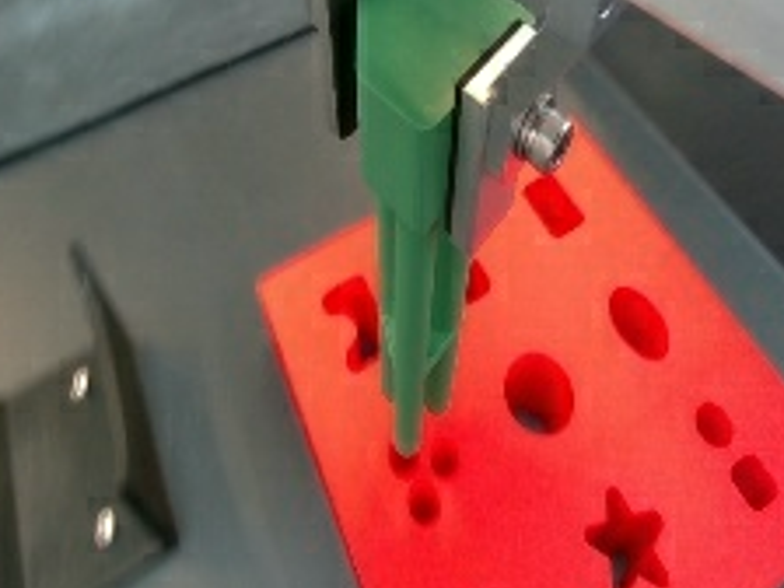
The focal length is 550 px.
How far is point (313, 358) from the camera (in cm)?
29.3
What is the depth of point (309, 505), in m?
0.308
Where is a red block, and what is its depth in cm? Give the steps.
Position in the image: (617, 477)
Endpoints: (344, 535), (765, 361)
Size in pixels = √((765 - 344)² + (535 - 361)²) = 456 px
Real size ≈ 22.9 cm
Distance = focal length × real size / size in pixels = 550 × 22.9 / 456 = 27.6 cm
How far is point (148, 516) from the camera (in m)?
0.267
